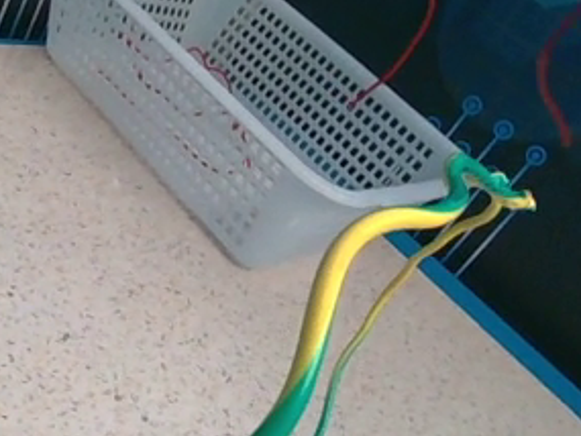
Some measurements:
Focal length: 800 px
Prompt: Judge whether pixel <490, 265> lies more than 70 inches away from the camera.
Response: No.

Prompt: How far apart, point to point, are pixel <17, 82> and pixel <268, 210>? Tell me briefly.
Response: It comes to 9.1 inches.

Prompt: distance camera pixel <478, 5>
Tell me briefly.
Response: Roughly 29.3 inches from the viewpoint.

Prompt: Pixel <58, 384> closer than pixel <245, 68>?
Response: Yes.

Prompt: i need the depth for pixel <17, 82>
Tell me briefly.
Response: Around 23.3 inches.

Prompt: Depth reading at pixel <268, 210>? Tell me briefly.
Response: It's roughly 20.6 inches from the lens.

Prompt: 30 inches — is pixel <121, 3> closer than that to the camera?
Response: Yes.

